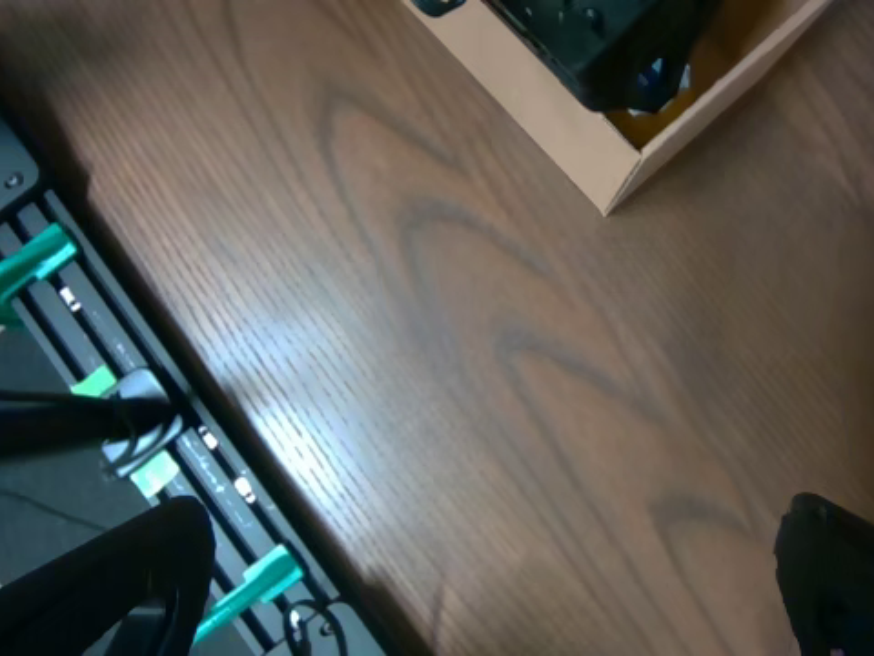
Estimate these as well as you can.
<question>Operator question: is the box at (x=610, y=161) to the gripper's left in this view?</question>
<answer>No.</answer>
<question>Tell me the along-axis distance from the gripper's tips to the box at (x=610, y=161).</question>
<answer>224 mm.</answer>
